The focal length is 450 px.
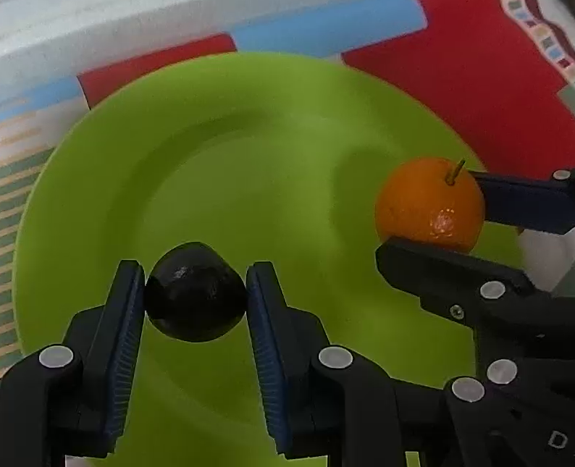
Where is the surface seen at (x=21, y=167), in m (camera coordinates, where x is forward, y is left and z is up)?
(0.172, 0.119, 0.027)

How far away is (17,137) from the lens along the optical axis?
0.174 m

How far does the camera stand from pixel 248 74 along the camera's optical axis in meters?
0.212

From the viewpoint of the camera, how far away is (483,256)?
195 millimetres

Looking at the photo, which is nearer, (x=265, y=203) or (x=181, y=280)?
(x=181, y=280)

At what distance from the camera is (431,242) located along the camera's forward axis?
0.486 ft

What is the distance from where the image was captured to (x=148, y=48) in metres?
0.206

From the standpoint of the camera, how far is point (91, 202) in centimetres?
16.4

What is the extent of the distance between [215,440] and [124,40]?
18.5cm

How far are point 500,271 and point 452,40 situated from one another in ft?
0.778

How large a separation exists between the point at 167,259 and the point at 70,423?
2.35 inches

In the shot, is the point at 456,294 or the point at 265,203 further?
the point at 265,203

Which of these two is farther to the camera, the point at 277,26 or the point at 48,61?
the point at 277,26

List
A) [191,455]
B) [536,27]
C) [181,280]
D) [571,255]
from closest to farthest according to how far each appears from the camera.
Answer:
1. [181,280]
2. [191,455]
3. [571,255]
4. [536,27]

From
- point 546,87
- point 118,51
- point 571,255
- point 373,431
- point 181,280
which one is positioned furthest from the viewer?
point 546,87

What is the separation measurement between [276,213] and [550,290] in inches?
6.32

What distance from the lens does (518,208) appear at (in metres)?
0.147

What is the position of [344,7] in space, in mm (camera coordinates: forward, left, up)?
(261, -42, 143)

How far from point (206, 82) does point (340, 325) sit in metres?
0.129

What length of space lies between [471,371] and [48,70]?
0.773 ft

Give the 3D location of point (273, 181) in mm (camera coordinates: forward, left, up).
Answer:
(201, 6, 23)

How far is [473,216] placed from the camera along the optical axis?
0.479 feet

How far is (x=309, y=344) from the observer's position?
0.294 feet
